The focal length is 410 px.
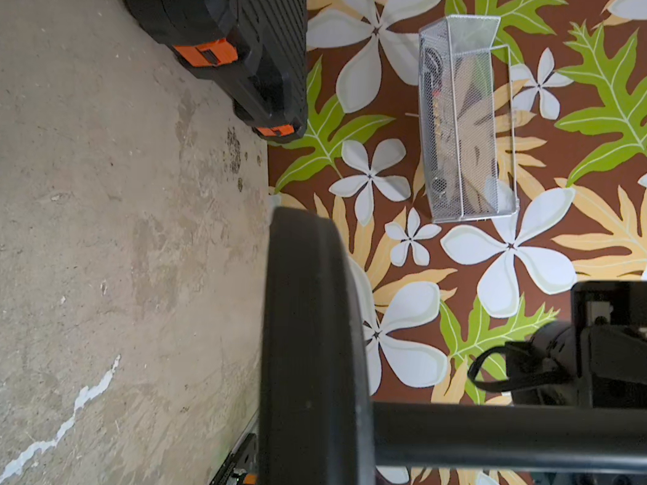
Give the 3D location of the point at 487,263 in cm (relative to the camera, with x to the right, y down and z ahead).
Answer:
(28.7, 3.6, 72.2)

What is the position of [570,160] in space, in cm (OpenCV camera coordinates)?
(40.7, -12.4, 68.9)

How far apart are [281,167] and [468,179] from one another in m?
0.336

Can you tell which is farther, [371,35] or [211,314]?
[371,35]

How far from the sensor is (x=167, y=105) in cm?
39.2

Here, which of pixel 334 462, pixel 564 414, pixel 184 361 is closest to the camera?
pixel 334 462

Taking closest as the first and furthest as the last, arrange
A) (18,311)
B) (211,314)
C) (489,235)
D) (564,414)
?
(564,414), (18,311), (211,314), (489,235)

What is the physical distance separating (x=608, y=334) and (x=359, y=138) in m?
0.607

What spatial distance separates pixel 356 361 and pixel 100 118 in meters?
0.300

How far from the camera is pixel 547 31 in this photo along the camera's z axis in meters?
0.690

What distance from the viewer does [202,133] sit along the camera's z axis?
0.465 m

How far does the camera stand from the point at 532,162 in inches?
27.56

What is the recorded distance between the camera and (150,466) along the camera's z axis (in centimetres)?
35.6

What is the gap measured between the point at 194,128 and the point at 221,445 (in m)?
0.358

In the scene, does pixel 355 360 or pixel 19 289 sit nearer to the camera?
pixel 355 360

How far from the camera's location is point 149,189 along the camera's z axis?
36.1cm

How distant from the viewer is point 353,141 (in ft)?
2.479

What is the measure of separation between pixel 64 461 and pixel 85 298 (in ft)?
0.325

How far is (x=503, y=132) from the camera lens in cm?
70.6

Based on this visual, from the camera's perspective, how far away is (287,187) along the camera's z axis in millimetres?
784

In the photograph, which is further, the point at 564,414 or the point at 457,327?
the point at 457,327

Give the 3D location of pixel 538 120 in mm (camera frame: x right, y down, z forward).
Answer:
(356, -187, 696)

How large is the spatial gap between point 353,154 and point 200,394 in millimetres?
471
